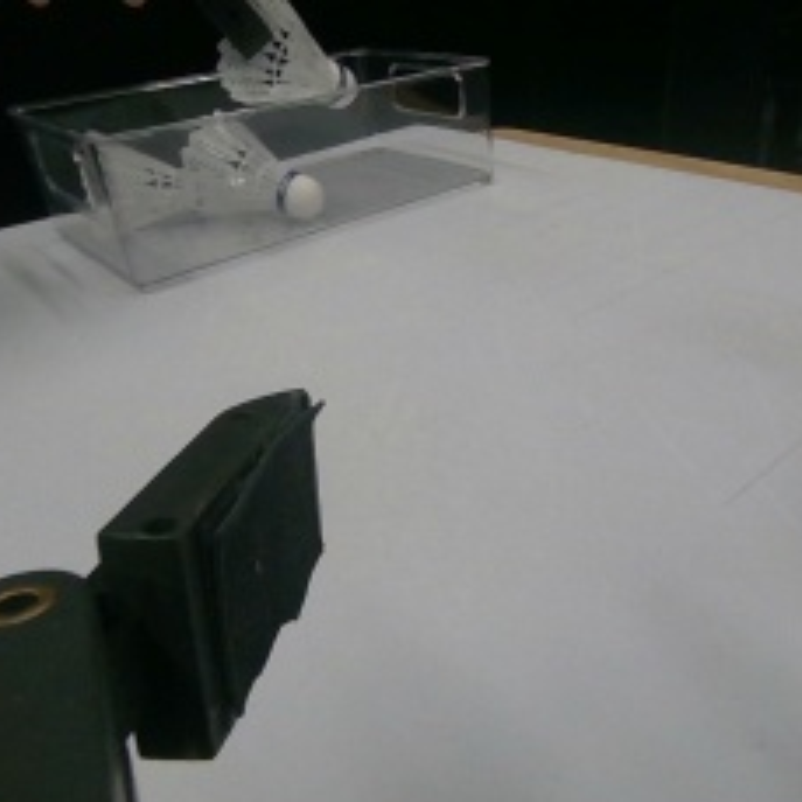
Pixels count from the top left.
| true width of the white shuttlecock @ <243, 180> | 3.8 centimetres |
| the white shuttlecock @ <243, 180> estimated length | 6.1 centimetres |
| depth reading for the white shuttlecock @ <243, 180> | 40.3 centimetres |
| depth at the box @ <390, 145> | 45.2 centimetres |
| d(the box @ <390, 145>, the white shuttlecock @ <243, 180>) | 9.3 centimetres |
